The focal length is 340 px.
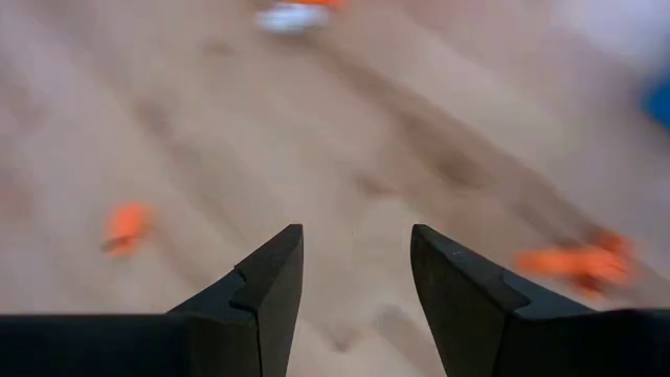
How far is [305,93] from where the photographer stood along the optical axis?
21.7 cm

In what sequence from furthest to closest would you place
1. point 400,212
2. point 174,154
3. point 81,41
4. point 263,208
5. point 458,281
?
point 81,41 → point 174,154 → point 263,208 → point 400,212 → point 458,281

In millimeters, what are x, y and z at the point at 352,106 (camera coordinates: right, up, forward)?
(12, 49, 209)

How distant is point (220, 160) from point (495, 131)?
17.0 centimetres

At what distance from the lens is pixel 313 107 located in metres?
0.215

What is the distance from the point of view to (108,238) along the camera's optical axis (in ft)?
0.789

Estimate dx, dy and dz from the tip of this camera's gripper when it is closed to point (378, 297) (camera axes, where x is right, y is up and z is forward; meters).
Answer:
(0.015, -0.044, 0.083)

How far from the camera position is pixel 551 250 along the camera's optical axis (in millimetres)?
174

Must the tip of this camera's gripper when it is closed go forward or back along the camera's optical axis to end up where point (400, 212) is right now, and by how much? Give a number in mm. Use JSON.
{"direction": "forward", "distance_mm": 86}

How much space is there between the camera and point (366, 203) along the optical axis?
0.656 feet

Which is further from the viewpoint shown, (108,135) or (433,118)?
(108,135)

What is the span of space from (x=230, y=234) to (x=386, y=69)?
0.142 meters

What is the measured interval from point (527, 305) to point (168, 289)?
0.733 ft

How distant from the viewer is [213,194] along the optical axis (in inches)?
8.85

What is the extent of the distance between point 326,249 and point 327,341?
0.053m

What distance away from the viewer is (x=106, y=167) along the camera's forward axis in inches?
9.78

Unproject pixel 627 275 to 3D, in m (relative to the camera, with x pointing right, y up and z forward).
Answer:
(0.145, -0.044, 0.165)

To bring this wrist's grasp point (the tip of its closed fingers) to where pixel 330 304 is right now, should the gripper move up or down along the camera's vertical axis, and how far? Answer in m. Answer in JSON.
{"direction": "down", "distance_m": 0.050}

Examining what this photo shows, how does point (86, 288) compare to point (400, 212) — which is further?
point (86, 288)

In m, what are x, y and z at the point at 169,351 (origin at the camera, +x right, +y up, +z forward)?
(-0.017, -0.017, 0.034)

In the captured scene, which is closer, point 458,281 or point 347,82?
point 458,281

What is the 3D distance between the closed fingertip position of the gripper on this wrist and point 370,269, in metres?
0.092

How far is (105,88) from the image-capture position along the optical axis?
0.257m

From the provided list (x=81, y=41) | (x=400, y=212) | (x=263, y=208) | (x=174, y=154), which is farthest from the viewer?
(x=81, y=41)

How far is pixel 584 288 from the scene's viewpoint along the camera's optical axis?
0.163 metres

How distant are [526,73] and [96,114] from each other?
0.295 m
